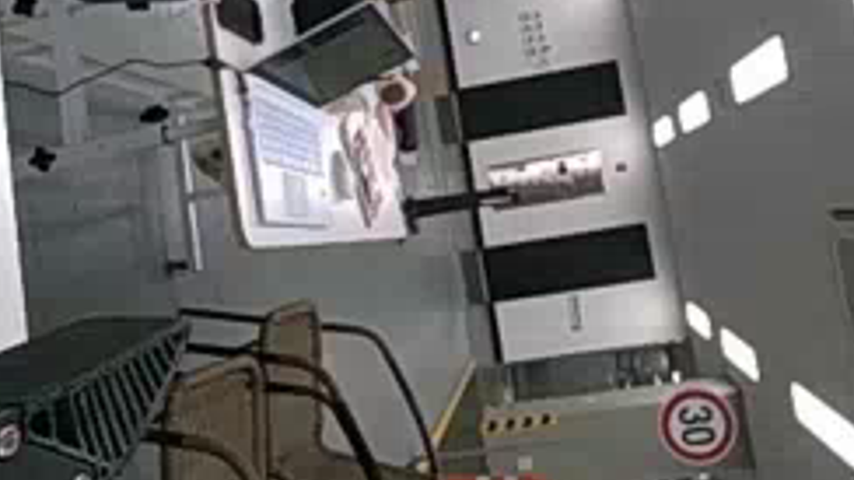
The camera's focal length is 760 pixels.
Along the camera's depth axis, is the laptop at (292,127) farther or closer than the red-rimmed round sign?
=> Closer.
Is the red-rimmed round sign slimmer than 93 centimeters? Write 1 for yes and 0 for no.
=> 1
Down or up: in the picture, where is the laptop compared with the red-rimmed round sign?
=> Up.
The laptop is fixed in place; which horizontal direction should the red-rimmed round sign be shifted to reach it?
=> Left.
